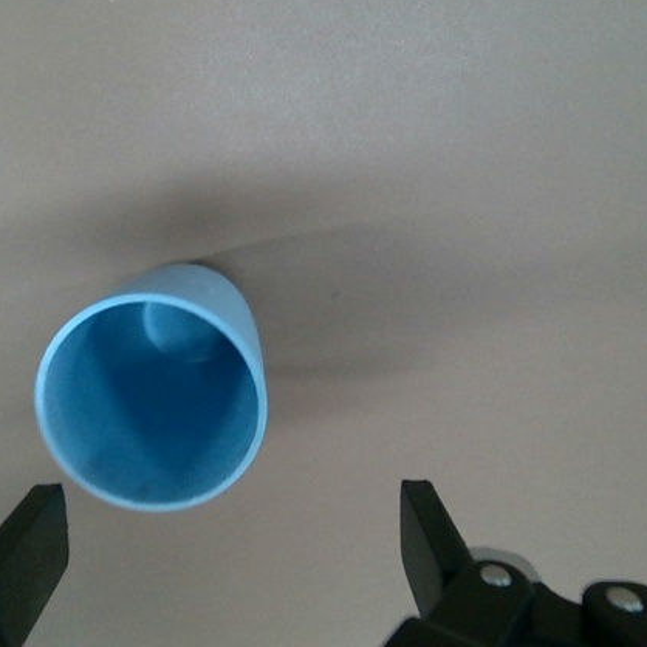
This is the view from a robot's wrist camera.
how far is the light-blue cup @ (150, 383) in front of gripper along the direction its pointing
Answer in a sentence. Moving straight along its axis, the tool tip reaches the level of the light-blue cup @ (150, 383) after 4.9 inches.
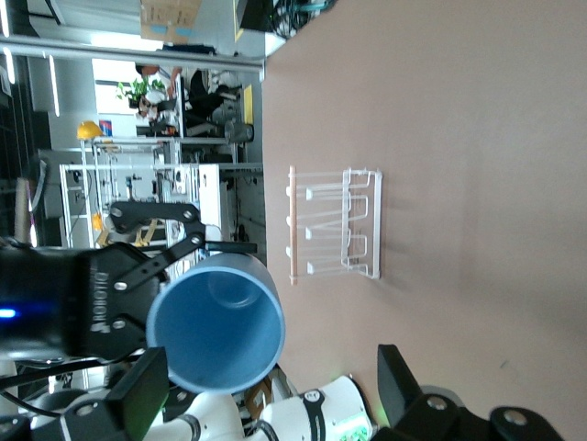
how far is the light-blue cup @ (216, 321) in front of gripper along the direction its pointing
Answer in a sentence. Moving straight along its axis, the tool tip reaches the level of the light-blue cup @ (216, 321) after 3.9 inches.
